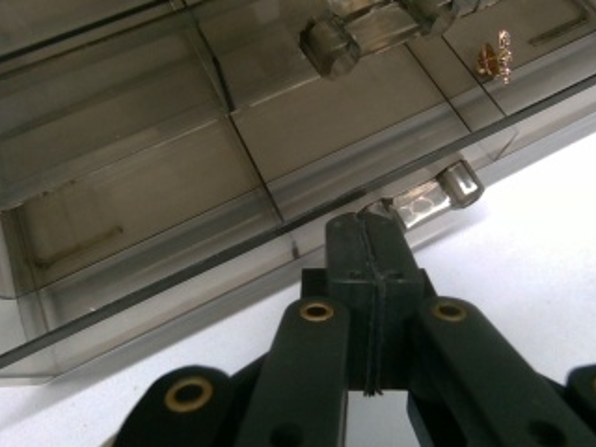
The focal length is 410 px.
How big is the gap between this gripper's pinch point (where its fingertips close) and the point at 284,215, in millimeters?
28

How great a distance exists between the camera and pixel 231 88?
9.2 centimetres

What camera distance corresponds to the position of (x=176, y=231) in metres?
0.130

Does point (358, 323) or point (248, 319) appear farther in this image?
point (248, 319)

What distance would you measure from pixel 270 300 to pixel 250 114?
0.207 feet

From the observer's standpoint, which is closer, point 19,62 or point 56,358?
point 19,62

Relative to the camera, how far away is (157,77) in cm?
8.1

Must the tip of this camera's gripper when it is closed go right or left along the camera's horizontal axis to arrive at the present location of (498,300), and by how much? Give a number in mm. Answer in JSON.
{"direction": "right", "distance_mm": 45}

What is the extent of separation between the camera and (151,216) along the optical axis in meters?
0.131

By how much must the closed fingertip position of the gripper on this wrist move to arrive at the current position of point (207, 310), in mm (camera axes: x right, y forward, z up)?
(-42, 9, -18)

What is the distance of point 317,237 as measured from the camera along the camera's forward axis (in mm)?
103

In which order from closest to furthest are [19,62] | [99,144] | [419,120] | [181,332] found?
[19,62]
[99,144]
[181,332]
[419,120]

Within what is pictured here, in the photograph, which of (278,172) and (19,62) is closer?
(19,62)

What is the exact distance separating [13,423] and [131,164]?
8.1 cm

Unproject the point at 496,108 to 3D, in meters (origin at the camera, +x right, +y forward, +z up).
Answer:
(0.071, 0.140, 0.041)

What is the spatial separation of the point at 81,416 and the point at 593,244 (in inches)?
6.29

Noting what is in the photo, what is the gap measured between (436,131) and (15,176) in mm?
120

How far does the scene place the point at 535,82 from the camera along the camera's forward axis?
5.64 inches

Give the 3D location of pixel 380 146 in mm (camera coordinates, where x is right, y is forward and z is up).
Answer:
(28, 137, 26)

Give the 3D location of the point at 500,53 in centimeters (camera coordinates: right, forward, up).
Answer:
(7.6, 14.7, 6.4)

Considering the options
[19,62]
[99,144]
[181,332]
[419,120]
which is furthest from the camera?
[419,120]

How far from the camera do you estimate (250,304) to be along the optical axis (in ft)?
0.396

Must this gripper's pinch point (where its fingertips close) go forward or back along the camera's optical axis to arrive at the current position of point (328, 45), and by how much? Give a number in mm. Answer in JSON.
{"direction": "back", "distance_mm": 28}

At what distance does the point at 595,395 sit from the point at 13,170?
108 millimetres

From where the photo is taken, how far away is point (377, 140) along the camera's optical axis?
138mm

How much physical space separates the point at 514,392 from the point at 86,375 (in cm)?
11.2

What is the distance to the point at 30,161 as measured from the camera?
0.084 metres
